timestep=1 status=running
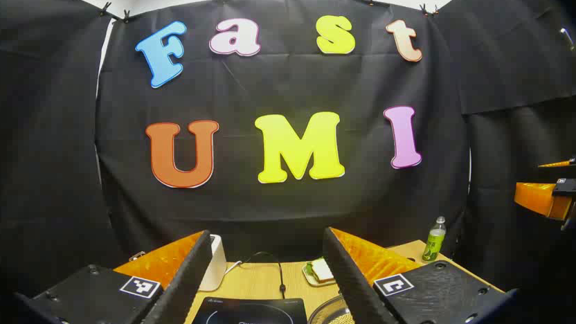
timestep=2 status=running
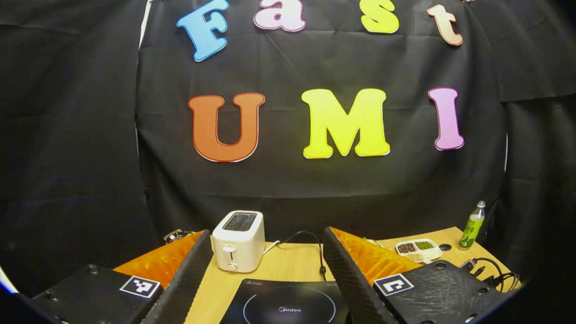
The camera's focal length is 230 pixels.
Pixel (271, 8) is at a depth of 69.8 cm.
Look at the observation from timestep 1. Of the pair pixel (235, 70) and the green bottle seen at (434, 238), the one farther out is pixel (235, 70).
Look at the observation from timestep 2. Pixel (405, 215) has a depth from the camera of 77.9 cm.
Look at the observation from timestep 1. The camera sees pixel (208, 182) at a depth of 76.4 cm.
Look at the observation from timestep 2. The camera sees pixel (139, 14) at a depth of 60.3 cm.
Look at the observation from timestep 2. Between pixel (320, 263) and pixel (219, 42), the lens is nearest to pixel (320, 263).
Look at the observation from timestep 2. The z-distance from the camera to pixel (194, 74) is 74.4 cm.
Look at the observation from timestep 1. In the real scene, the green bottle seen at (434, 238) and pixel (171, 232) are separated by 93.7 cm, point to point.
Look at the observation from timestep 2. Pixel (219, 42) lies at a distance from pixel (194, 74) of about 17.8 cm.
